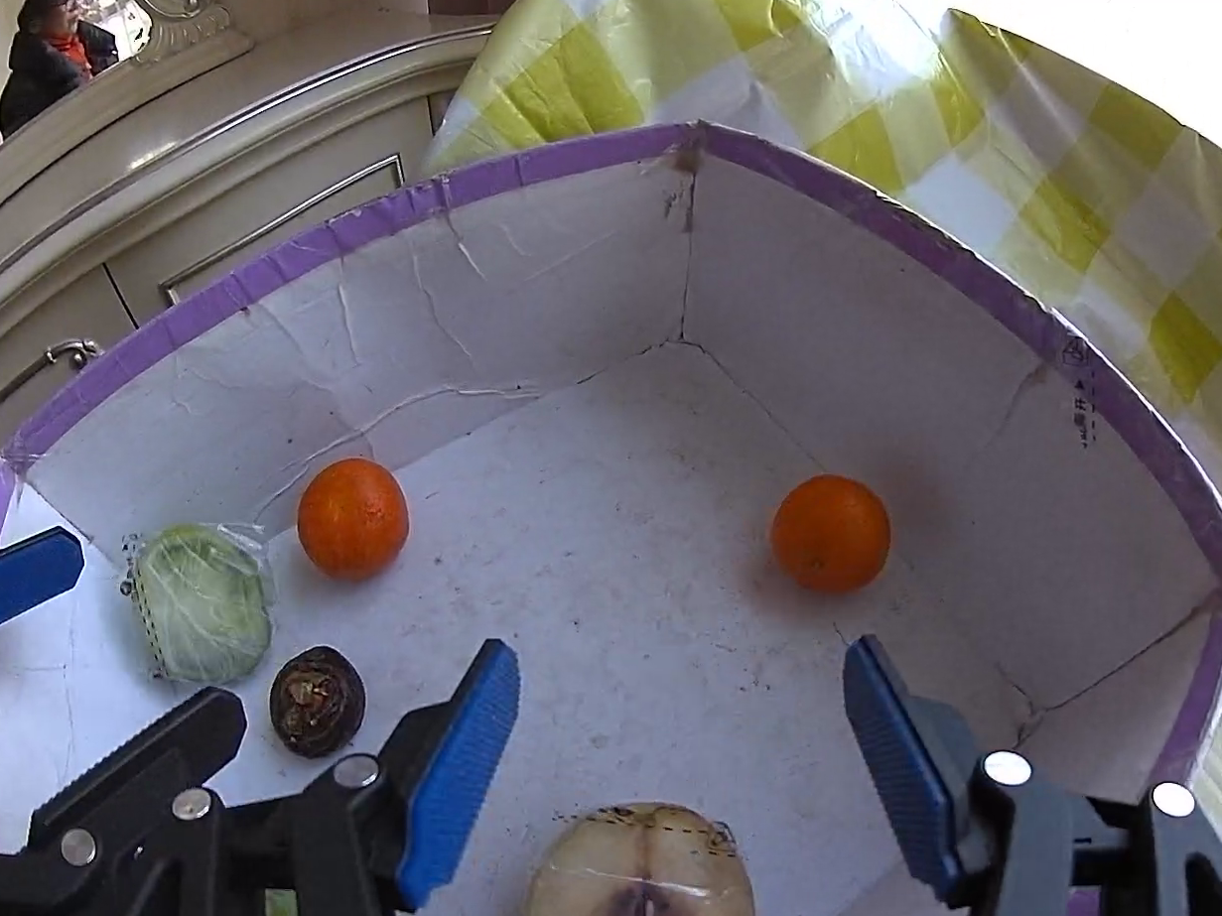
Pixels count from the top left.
<question>From what you can see, is the orange fruit at pixel [832, 522] too wide to fit between fingers opened to 9 centimetres?
A) No
B) Yes</question>
<answer>A)</answer>
<question>If someone slid the orange fruit at pixel [832, 522] over to the dark wrinkled fruit at pixel [319, 697], would it travel up or down in the frame?
A) up
B) down</question>
<answer>B)</answer>
<question>To put the yellow-and-white checked cloth at pixel [909, 119] where the dark wrinkled fruit at pixel [319, 697] is, should it go right or left in the photo?
A) left
B) right</question>
<answer>A)</answer>
<question>In this photo, which way must the yellow-and-white checked cloth at pixel [909, 119] travel vertically to reach the dark wrinkled fruit at pixel [319, 697]: up or down?
A) down
B) up</question>
<answer>A)</answer>
<question>Moving the orange fruit at pixel [832, 522] horizontally to reach the dark wrinkled fruit at pixel [319, 697]: right or left?
A) right
B) left</question>
<answer>B)</answer>
<question>Looking at the yellow-and-white checked cloth at pixel [909, 119], would the dark wrinkled fruit at pixel [319, 697] have to come closer to the camera or go farther from it to end up there?
A) farther
B) closer</question>
<answer>A)</answer>
